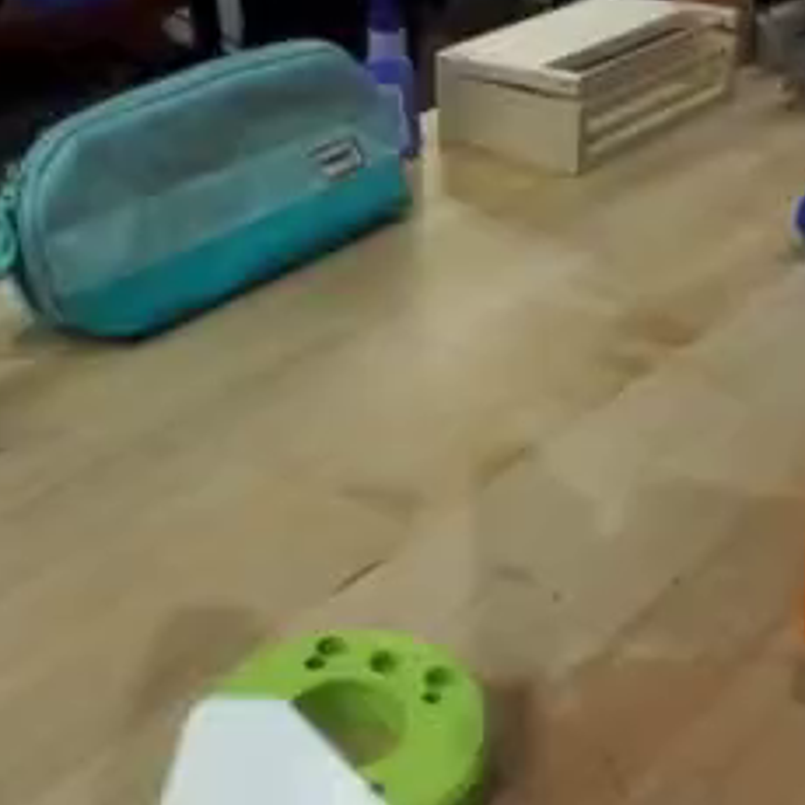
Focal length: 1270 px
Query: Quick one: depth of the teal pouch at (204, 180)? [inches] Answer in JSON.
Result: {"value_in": 24.8}
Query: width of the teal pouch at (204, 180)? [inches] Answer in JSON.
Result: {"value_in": 4.1}
